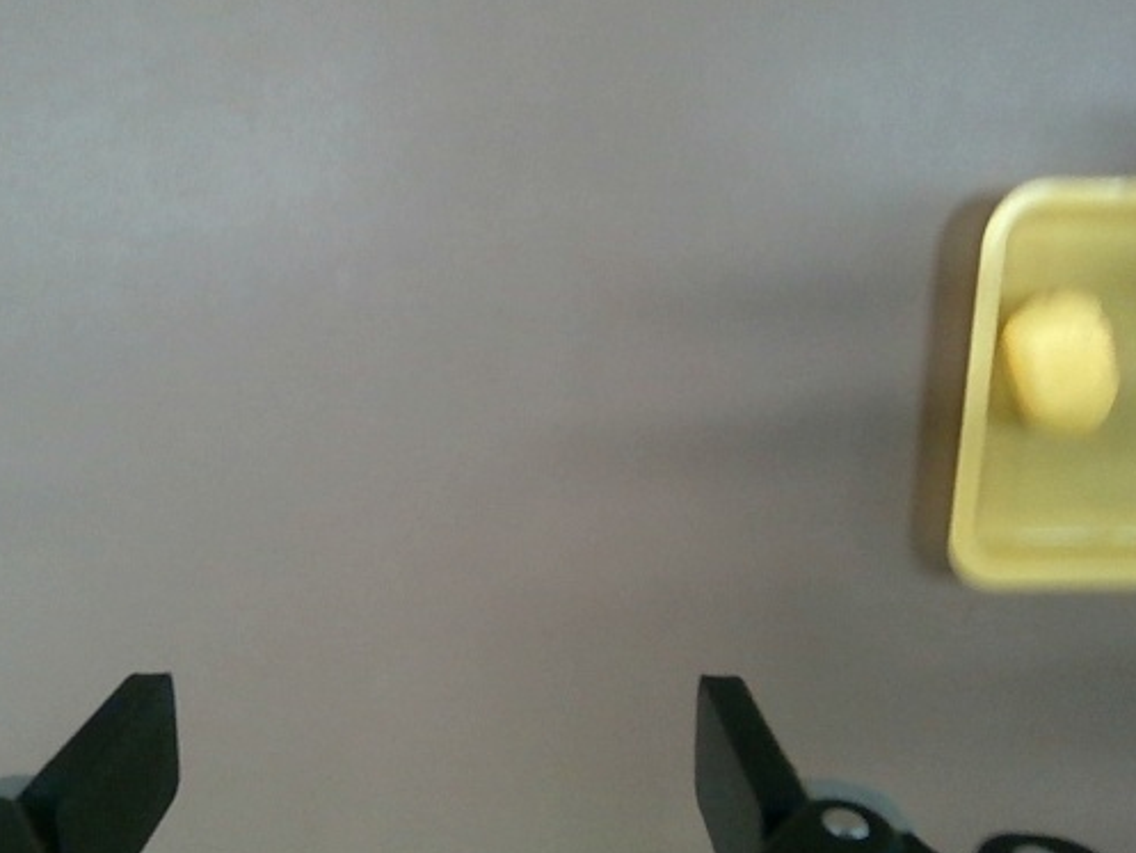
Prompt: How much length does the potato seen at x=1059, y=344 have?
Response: Somewhere around 9.1 centimeters.

